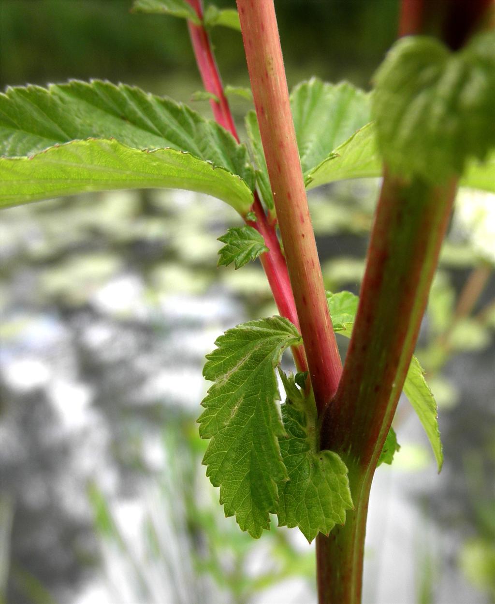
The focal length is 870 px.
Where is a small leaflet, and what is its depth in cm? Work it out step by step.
Location: (246, 420)
Edge pixels: (244, 530), (250, 322)
Span in the image = sqrt((250 - 244)**2 + (530 - 322)**2) = 208 px
Physical span ~ 2.4 cm
Distance = focal length * physical span / span in the image = 870 * 2.4 / 208 = 10.0 cm
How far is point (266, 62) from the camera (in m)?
0.093
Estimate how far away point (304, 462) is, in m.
0.098
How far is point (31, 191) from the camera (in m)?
0.103
